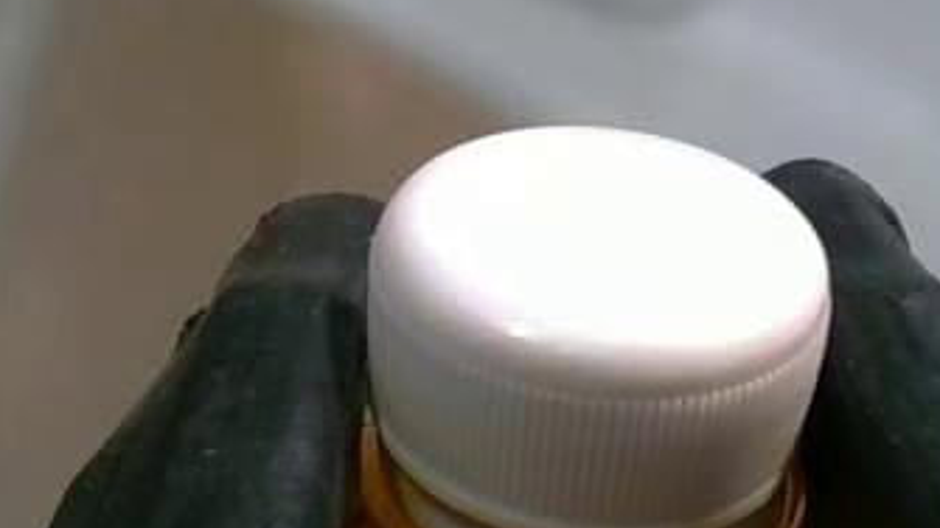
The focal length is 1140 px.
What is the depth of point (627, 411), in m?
0.060
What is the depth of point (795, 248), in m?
0.067
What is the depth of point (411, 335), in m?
0.065
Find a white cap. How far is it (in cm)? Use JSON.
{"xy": [601, 299], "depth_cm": 6.3}
